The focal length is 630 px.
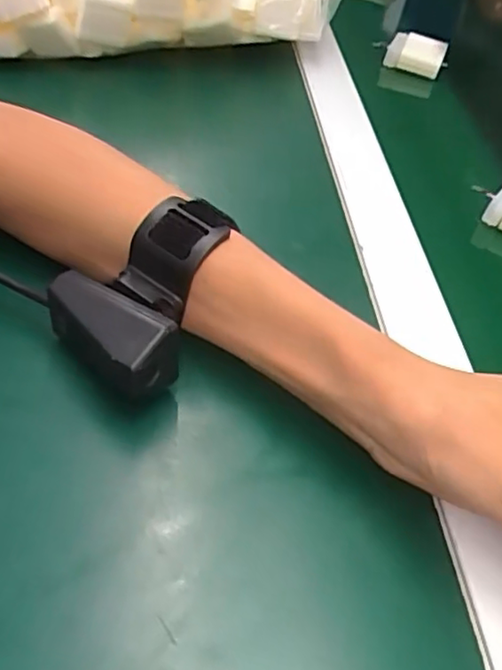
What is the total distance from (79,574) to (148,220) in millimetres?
154

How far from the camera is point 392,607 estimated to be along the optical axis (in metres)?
0.250

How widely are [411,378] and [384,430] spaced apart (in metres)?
0.023

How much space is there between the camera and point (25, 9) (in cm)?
44.7

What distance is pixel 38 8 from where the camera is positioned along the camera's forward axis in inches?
17.61

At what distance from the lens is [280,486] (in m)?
0.277

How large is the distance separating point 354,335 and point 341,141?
0.913ft

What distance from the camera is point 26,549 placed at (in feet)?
0.800

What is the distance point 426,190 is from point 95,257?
0.520 metres

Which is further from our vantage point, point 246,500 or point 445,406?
point 246,500

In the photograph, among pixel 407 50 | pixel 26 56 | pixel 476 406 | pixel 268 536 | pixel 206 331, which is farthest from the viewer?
pixel 407 50

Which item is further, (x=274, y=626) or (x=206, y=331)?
(x=206, y=331)

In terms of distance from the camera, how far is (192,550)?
0.256m

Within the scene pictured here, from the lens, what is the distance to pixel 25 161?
0.306 meters

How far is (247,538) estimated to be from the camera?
10.37 inches

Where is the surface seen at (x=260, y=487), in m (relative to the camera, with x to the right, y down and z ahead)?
(0.004, 0.066, 0.276)

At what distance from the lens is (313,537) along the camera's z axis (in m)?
0.265

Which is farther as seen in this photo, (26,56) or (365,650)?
(26,56)

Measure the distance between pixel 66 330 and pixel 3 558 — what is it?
0.339 feet

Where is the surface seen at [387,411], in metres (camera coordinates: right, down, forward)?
(0.051, 0.029, 0.243)

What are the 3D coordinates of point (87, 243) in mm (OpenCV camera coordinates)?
(-80, -45, 306)

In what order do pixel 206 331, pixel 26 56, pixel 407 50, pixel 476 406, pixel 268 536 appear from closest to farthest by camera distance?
pixel 476 406 < pixel 268 536 < pixel 206 331 < pixel 26 56 < pixel 407 50
